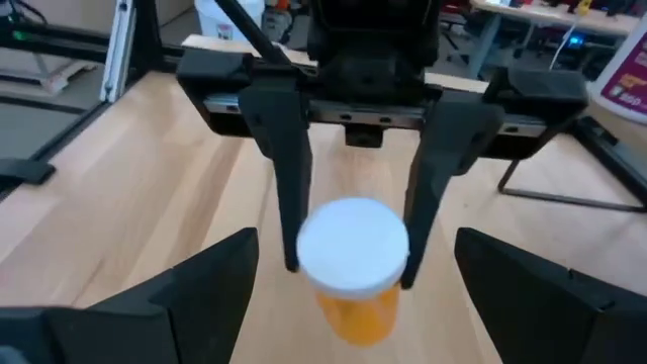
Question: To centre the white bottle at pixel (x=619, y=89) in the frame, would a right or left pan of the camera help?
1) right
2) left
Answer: 1)

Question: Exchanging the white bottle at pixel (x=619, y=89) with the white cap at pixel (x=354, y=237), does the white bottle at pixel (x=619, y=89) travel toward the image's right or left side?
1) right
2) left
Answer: 2)

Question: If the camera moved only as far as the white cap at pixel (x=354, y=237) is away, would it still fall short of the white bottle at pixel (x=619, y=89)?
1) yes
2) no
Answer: 1)

